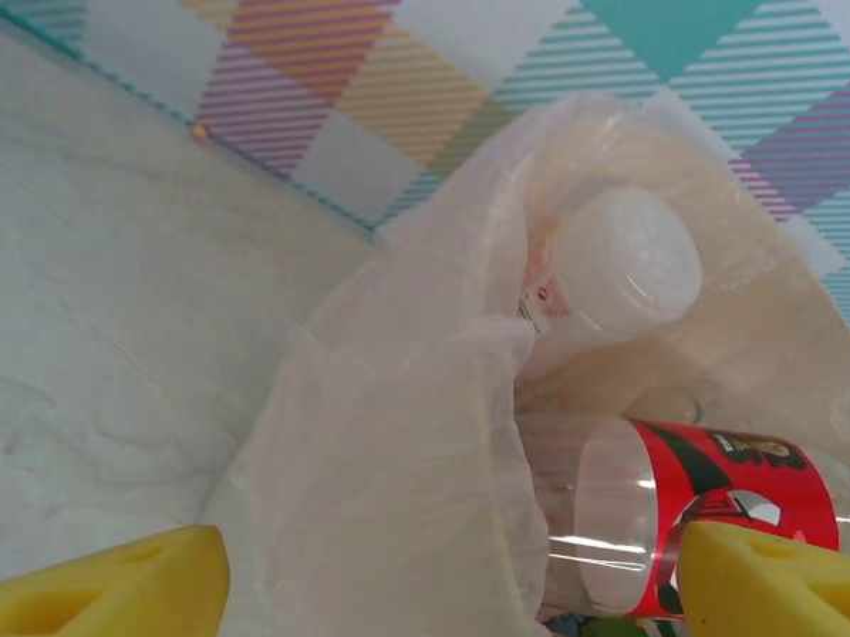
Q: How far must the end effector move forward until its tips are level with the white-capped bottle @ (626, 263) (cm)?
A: 12.6 centimeters from the fingertips.
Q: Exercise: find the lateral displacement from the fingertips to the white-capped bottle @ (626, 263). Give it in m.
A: Looks like 0.065 meters to the right.
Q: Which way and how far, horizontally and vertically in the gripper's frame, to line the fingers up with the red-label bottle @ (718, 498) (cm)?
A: It's 8.4 centimeters to the right and 4.7 centimeters down in the gripper's frame.
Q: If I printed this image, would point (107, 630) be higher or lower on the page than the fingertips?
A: Point (107, 630) is lower in the image.
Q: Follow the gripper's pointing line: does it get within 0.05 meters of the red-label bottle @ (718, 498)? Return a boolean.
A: False
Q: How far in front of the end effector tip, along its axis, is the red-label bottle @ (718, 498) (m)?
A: Estimated 0.066 meters.
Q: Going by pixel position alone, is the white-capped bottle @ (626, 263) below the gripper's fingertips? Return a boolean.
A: False.
